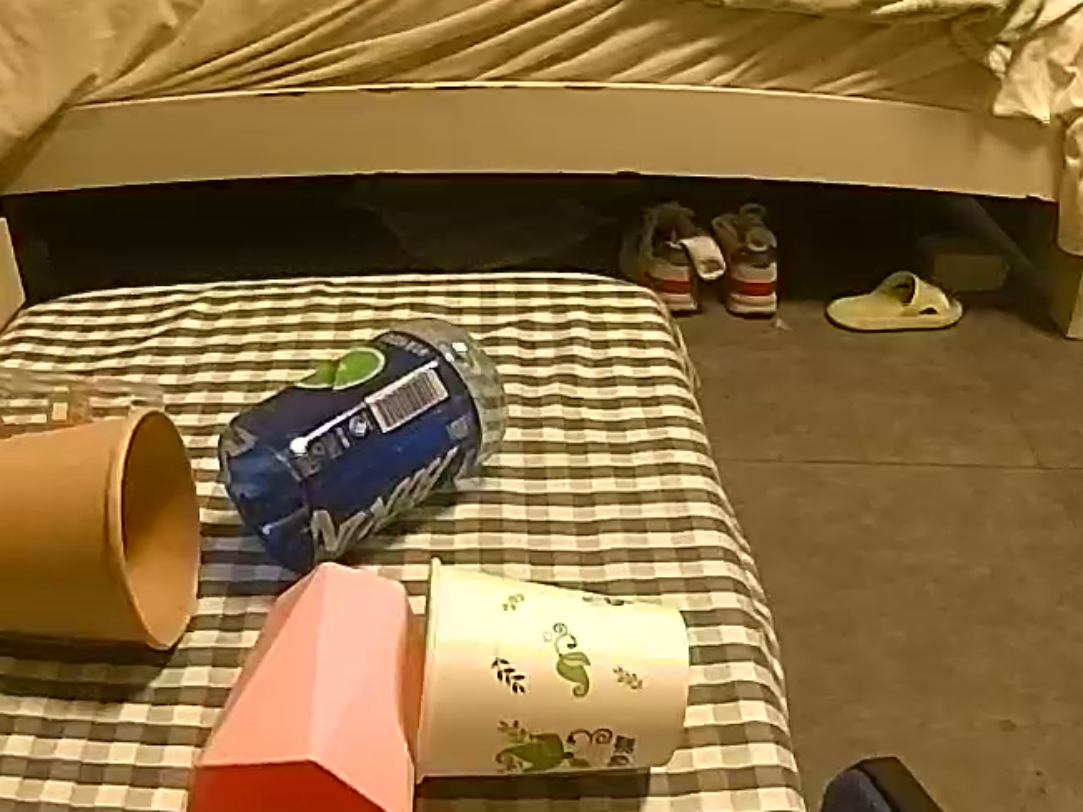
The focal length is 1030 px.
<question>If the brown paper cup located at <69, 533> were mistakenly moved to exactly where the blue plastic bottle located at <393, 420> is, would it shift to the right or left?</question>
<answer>right</answer>
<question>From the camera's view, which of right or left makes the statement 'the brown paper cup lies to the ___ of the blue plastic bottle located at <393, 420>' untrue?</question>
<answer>right</answer>
